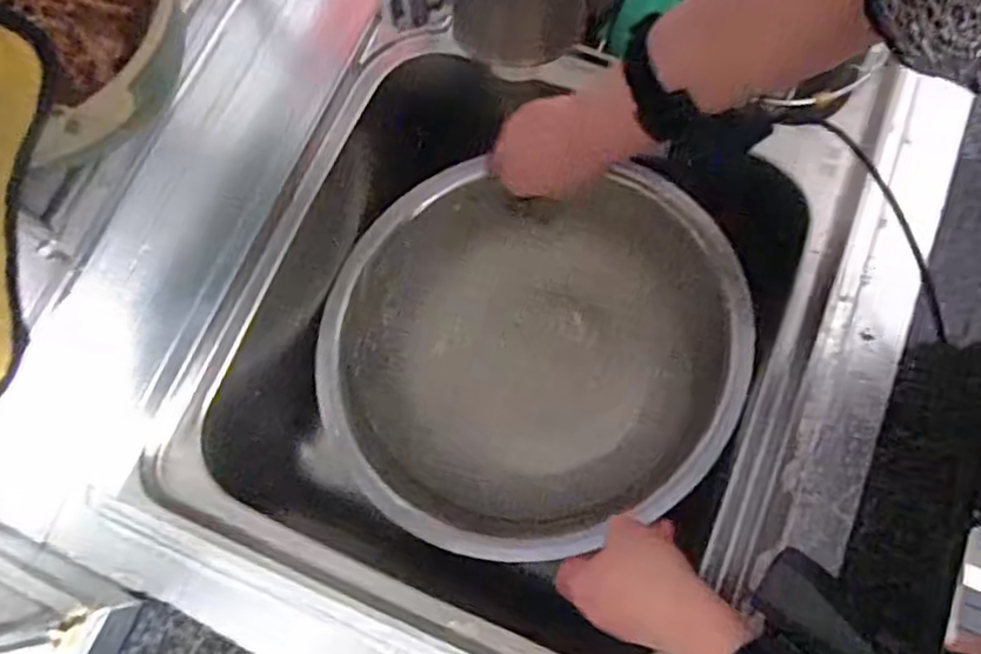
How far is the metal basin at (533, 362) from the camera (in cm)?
60.0
